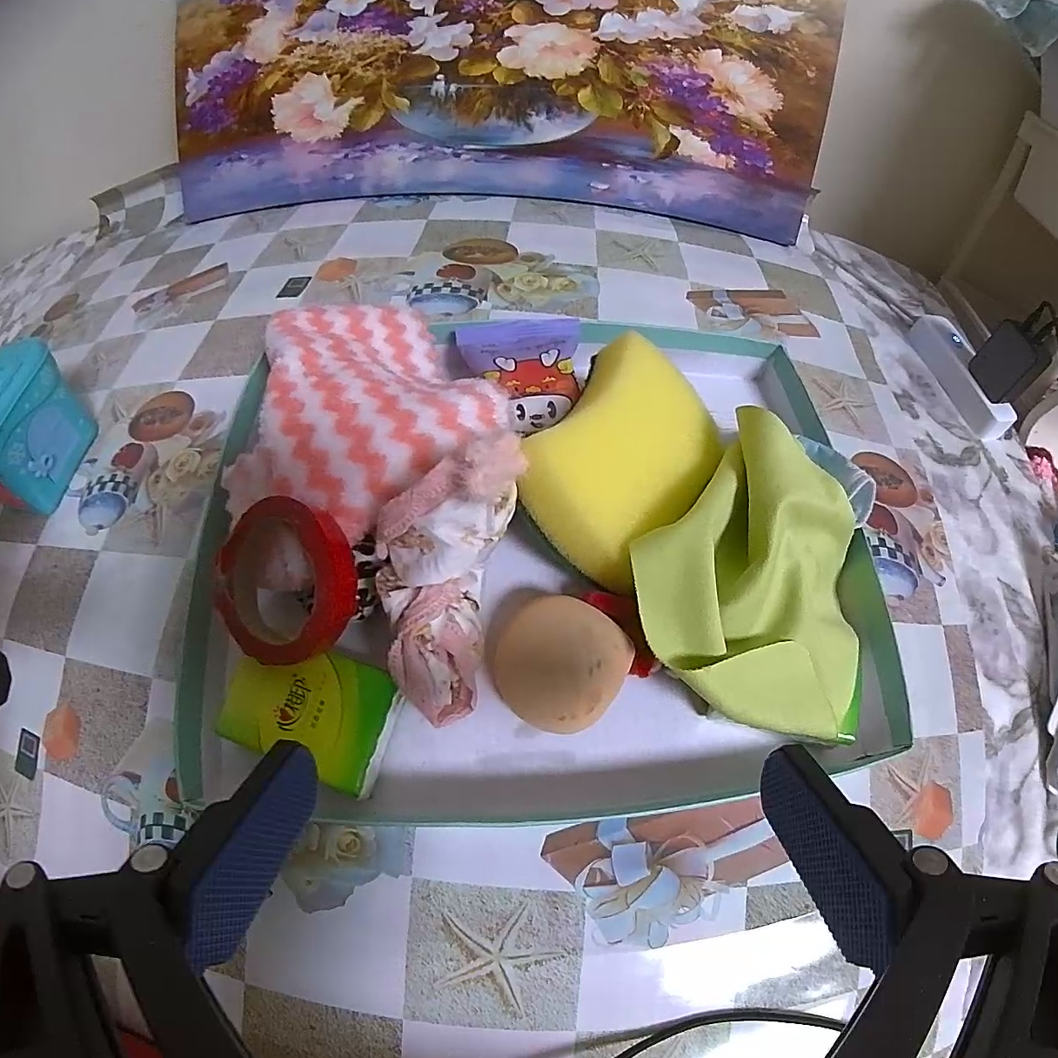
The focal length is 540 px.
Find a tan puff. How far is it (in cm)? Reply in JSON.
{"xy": [555, 661], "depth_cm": 18.7}
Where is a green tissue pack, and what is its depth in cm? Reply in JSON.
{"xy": [307, 706], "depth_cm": 17.5}
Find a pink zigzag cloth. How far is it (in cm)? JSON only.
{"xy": [359, 409], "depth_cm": 18.3}
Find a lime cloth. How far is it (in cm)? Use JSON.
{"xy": [760, 574], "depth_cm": 17.9}
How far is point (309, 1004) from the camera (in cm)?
14.9
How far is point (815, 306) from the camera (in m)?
0.335
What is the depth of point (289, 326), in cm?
22.1
